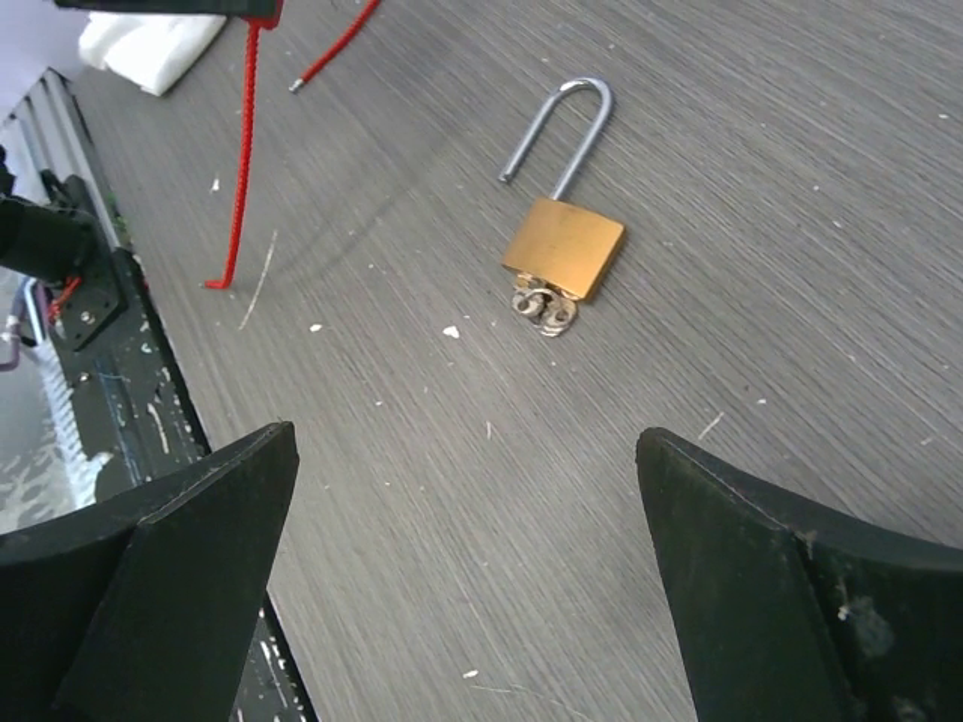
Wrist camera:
how far forward along the gripper's axis is the brass padlock relative to the finger tips
Give it in cm. Round it. Just the number. Answer: 17
I need to line up with the brass padlock. How far sideways? Give it in cm. Round it. Answer: 5 right
